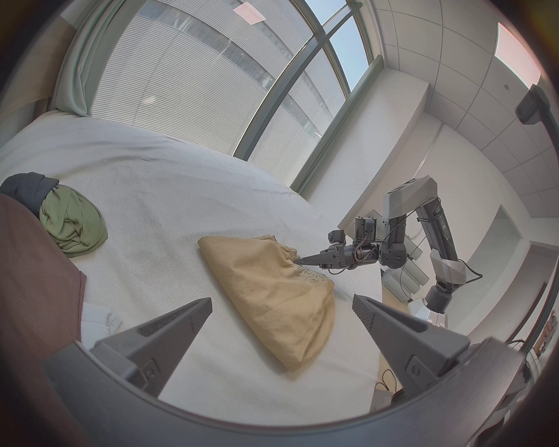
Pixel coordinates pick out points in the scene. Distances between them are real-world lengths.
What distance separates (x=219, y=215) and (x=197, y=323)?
0.339 metres

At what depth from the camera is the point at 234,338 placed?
6.58 inches

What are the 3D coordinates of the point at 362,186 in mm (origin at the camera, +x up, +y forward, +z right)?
(505, 1833, 1117)

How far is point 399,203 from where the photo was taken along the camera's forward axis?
0.995 ft

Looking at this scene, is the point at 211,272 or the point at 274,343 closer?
the point at 274,343

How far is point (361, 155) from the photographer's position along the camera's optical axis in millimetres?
1783

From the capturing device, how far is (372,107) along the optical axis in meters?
1.585

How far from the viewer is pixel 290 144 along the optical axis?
1.724 metres

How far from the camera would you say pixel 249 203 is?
565mm

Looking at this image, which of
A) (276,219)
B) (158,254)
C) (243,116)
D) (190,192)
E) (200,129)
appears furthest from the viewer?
(243,116)

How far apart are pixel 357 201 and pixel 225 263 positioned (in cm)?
210.8

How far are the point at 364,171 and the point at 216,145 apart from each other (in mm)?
1812

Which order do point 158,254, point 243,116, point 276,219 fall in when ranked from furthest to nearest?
point 243,116 > point 276,219 > point 158,254

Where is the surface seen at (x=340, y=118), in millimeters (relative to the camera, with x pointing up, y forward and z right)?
(1413, 1694, 826)

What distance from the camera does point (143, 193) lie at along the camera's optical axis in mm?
266

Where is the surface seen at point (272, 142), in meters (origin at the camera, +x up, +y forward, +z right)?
(0.896, 1.547, -0.071)

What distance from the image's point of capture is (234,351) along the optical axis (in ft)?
0.498

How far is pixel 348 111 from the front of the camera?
166.3cm

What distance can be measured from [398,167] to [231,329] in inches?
119.10

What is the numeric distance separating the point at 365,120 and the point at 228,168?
2.044 meters

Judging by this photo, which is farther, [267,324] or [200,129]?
[200,129]

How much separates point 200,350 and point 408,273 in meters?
2.662

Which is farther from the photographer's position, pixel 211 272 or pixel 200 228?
pixel 200 228
